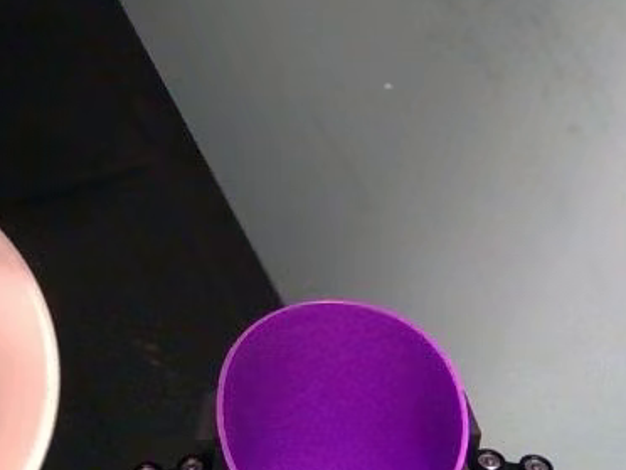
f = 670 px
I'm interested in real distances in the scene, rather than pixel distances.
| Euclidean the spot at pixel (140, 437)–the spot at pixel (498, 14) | 19.8 inches. |
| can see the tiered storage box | No. |
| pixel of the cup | (337, 416) |
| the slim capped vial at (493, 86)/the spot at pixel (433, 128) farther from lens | Not in this picture. |
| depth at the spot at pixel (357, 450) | 7.0 inches. |
